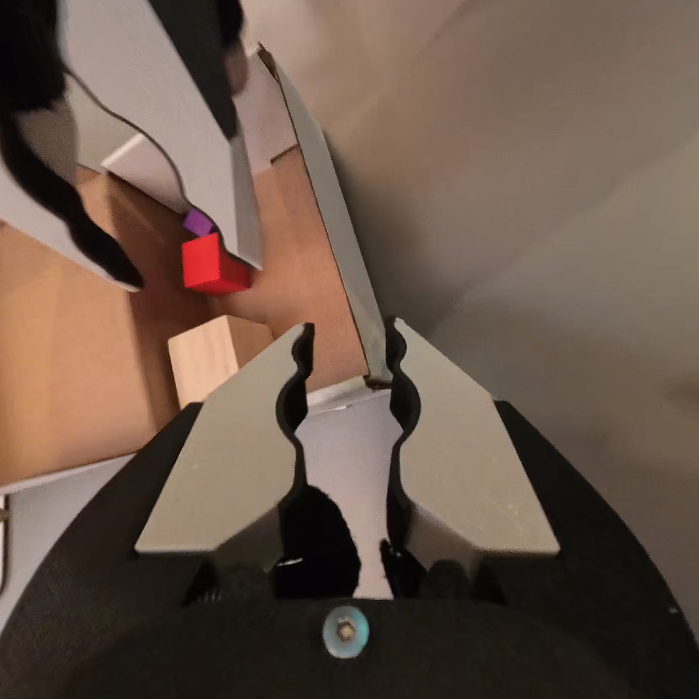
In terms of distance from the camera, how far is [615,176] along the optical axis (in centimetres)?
16.5

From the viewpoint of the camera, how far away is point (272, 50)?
237mm

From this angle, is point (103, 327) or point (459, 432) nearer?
point (459, 432)

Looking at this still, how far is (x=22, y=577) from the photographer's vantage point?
27.8cm

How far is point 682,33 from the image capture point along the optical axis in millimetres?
161

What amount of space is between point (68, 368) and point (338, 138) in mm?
185

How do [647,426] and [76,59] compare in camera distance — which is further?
[647,426]

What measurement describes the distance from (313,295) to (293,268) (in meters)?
0.021

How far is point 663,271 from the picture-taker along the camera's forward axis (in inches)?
6.12

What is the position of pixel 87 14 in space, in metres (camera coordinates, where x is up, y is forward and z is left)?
(0.071, 0.084, 0.056)

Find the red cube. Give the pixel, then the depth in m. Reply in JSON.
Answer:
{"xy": [208, 263], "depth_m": 0.206}

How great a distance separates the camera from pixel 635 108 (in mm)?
164

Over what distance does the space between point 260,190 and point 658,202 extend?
195mm

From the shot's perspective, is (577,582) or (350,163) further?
(350,163)

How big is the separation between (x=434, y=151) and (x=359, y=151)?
1.60 inches

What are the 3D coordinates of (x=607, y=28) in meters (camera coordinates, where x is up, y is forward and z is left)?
(0.138, 0.171, -0.110)

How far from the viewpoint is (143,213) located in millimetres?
217

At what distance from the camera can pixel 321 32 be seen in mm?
225
